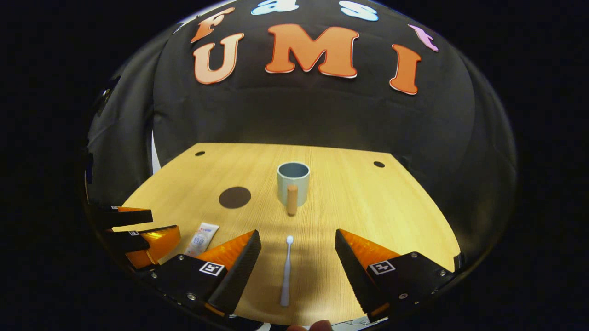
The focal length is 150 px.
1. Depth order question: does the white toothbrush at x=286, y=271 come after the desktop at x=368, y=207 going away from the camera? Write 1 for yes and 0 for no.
0
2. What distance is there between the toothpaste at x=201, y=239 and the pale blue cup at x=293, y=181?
25.0 cm
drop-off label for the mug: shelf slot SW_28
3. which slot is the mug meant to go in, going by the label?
SW_28
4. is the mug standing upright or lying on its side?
standing upright
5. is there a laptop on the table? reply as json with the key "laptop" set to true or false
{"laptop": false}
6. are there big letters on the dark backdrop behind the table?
yes, there are
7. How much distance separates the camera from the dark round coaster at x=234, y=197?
37.3 cm
